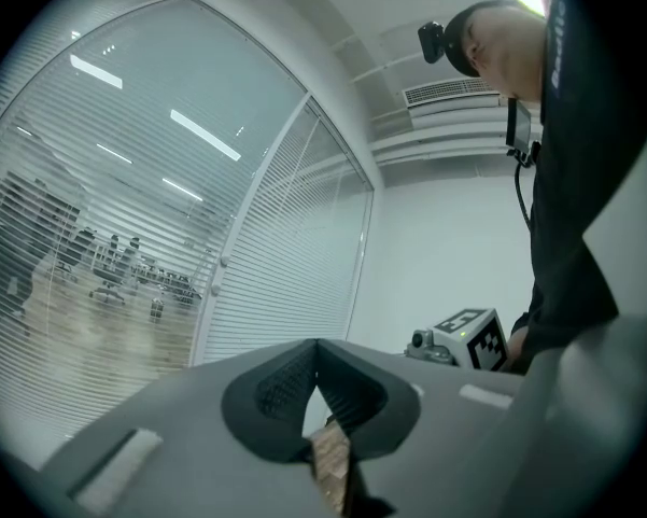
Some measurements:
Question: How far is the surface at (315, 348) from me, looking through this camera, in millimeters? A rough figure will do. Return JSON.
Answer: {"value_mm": 98}

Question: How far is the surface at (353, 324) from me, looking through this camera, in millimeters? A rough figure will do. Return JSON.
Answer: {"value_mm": 1006}

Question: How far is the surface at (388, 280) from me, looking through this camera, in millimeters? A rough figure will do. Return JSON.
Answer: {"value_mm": 1050}

